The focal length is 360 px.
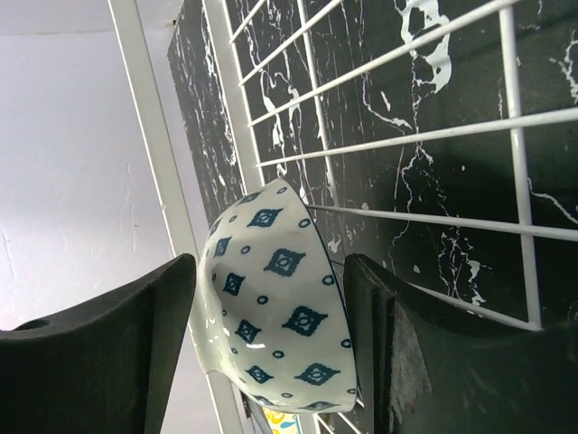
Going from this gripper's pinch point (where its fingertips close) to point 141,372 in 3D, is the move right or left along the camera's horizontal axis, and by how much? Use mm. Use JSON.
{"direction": "left", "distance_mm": 30}

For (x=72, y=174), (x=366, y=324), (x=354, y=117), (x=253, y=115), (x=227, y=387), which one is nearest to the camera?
(x=366, y=324)

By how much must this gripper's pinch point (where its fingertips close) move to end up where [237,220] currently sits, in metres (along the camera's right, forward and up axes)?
(-0.014, 0.004, 0.017)

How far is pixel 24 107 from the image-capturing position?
0.554 metres

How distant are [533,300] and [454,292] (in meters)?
0.038

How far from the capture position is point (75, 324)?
0.072m

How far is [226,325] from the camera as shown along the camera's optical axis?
0.140 metres

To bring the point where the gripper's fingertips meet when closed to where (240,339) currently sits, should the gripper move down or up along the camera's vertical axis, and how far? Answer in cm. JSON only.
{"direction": "down", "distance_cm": 2.9}

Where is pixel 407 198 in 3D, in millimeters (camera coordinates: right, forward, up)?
(60, 182, 11)

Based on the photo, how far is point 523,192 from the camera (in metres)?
0.128

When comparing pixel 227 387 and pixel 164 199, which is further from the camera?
pixel 227 387

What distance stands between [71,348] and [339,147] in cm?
19.1

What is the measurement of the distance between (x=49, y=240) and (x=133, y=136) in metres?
0.226

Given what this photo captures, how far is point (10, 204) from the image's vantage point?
56.7cm

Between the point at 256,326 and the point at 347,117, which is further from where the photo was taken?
the point at 347,117

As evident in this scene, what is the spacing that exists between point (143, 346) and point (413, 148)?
0.465ft

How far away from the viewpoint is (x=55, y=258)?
0.608 m

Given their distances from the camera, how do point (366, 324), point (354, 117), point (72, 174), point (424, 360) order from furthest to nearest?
point (72, 174) > point (354, 117) > point (366, 324) > point (424, 360)

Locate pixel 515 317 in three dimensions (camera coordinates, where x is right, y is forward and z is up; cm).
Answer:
(9.2, 14.3, -4.0)

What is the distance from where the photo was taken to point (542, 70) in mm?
112

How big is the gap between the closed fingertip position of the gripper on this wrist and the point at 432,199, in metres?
0.082

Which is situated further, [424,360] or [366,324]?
[366,324]

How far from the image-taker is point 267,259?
0.441 ft

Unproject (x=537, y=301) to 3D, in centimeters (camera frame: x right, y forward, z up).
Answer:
(9.4, 13.3, -3.1)

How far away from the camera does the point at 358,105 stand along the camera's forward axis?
0.198 m

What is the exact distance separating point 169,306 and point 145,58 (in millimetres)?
164

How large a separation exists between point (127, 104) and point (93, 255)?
27.4 centimetres
